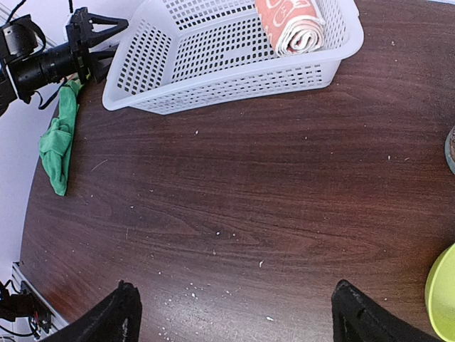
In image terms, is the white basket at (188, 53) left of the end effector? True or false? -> True
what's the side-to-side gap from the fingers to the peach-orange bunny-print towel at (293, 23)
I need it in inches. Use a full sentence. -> The side offset from the fingertips to the peach-orange bunny-print towel at (293, 23) works out to 3.1 inches right.
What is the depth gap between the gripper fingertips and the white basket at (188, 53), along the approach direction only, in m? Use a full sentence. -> Moving straight along its axis, the tool tip reaches the level of the white basket at (188, 53) after 0.401 meters.
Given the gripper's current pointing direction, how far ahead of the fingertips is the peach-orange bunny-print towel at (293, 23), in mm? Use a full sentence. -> Only counting the approach direction, the peach-orange bunny-print towel at (293, 23) is forward of the fingertip plane by 257 millimeters.
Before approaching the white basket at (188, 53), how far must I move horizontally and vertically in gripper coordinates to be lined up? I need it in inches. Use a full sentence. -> The in-plane displacement from the gripper axis to the white basket at (188, 53) amounts to 3.2 inches left and 4.7 inches up.
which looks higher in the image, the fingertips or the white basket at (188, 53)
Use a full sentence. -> The white basket at (188, 53) is higher in the image.
